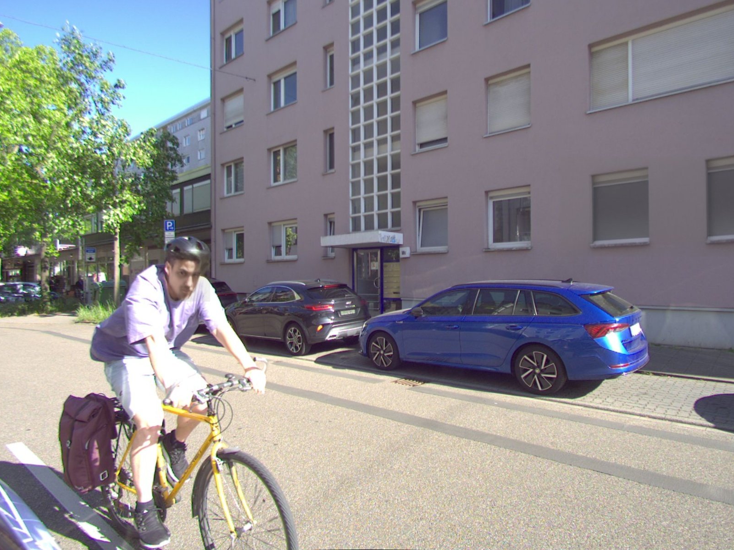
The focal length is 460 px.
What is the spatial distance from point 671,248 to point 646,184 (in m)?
1.53

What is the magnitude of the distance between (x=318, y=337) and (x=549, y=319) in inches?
176

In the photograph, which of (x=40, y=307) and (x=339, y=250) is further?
(x=40, y=307)

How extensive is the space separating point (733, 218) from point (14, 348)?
51.4 feet

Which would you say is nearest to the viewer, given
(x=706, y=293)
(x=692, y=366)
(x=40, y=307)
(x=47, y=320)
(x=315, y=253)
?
(x=692, y=366)

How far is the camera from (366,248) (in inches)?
557

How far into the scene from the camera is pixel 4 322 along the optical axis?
19.5 m

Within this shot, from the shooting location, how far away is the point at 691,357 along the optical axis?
761 centimetres

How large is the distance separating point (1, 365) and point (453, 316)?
8428mm

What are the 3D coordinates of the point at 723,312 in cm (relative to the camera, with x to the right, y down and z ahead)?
(642, 66, 818)

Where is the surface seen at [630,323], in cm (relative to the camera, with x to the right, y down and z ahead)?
(324, 58, 561)

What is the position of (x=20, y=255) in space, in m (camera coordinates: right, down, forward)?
(-31.51, -1.79, 42.00)

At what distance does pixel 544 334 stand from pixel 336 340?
15.1 feet

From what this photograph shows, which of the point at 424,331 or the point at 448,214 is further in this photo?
the point at 448,214

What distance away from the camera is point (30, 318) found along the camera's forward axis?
20550mm

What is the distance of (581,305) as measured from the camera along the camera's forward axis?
5.82 meters

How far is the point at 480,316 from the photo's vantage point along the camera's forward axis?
258 inches

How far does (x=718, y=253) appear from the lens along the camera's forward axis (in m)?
8.17

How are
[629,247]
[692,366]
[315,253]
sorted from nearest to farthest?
1. [692,366]
2. [629,247]
3. [315,253]

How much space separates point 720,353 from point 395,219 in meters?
8.31

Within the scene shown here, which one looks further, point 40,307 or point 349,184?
point 40,307

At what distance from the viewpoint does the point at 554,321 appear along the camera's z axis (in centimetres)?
591

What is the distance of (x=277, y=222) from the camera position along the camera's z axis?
1714 cm
